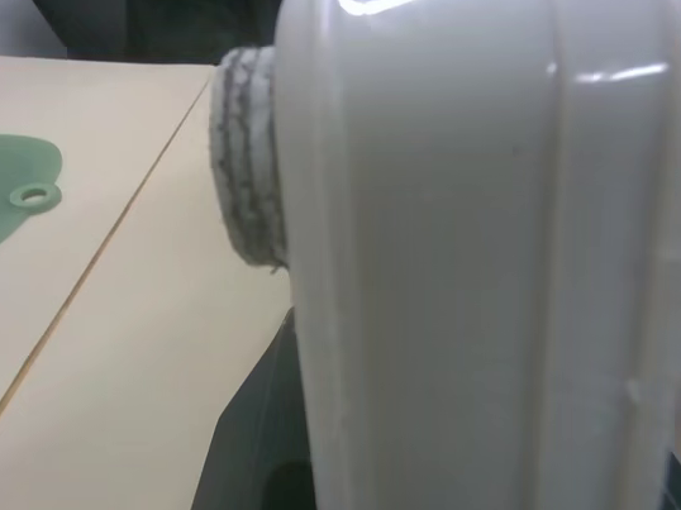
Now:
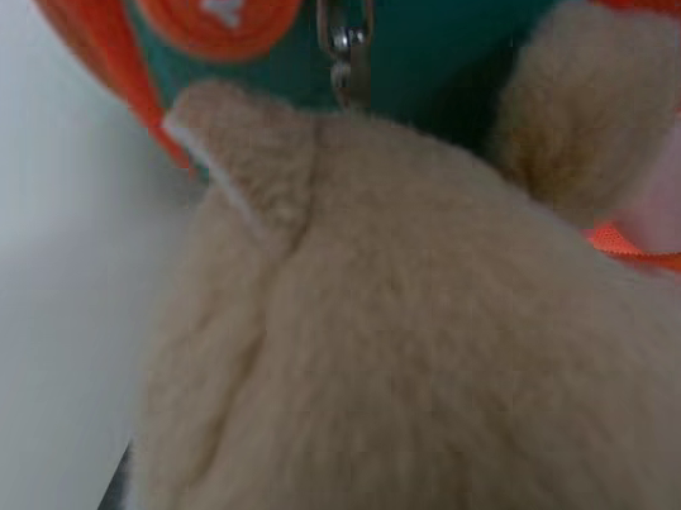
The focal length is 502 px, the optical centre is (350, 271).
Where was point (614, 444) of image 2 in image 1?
out of view
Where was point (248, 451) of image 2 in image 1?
out of view
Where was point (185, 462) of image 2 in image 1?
out of view
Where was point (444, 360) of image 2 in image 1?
out of view
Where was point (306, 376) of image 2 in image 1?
out of view
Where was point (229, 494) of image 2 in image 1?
out of view
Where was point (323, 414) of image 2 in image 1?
out of view
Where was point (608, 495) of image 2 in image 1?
out of view
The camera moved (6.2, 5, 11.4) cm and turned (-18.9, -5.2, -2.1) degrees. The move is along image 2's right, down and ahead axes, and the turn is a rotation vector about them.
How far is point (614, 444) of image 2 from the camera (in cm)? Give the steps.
Same point in image 1: out of view, so can't triangulate
Depth by eye ≈ 4.6 cm
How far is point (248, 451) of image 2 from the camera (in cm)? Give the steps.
Same point in image 1: out of view, so can't triangulate
Depth by eye ≈ 5.3 cm
